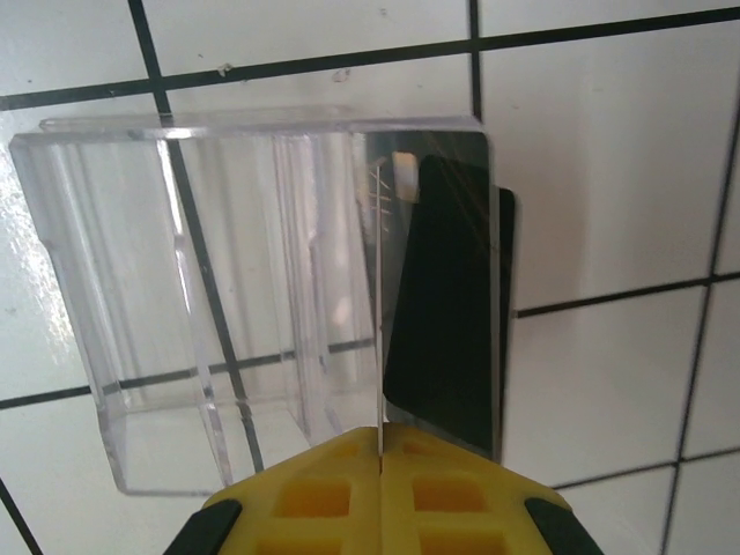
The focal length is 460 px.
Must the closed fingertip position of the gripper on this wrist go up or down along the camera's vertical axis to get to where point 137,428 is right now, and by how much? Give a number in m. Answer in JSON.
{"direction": "down", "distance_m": 0.023}

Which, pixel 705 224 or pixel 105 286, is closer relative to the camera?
pixel 105 286

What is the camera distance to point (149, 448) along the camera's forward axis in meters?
0.183

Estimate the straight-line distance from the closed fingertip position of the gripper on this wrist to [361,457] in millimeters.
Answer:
19

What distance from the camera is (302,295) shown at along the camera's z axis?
167 millimetres

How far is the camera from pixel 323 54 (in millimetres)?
141

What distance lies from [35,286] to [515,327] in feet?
0.581

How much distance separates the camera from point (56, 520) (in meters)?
0.189

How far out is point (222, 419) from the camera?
0.597 ft

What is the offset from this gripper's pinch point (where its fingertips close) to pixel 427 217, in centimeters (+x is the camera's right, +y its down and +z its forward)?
(1.8, -5.6, 6.4)

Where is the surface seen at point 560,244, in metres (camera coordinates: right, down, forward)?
(0.074, -0.015, 0.176)

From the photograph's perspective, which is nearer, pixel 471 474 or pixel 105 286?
pixel 471 474

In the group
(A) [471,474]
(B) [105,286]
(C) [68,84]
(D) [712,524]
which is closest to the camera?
(A) [471,474]

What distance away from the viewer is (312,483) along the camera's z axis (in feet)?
0.230

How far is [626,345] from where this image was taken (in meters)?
0.198

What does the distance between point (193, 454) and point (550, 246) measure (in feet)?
0.544

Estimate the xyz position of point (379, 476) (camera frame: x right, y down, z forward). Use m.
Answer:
(0.002, 0.029, 0.069)

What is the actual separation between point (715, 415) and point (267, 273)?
0.223 metres

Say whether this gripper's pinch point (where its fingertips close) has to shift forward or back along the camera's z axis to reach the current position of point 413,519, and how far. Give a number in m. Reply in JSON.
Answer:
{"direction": "back", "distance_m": 0.034}

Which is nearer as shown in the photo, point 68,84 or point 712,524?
point 68,84

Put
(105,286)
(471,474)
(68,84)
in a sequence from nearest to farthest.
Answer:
(471,474) < (68,84) < (105,286)

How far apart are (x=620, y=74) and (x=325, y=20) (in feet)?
0.333

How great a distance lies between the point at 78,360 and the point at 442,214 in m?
0.141

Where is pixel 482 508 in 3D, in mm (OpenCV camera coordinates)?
(16, 32, 64)

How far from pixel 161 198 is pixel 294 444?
0.364 ft

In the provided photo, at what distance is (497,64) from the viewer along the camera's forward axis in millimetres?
149

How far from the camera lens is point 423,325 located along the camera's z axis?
16.6 centimetres
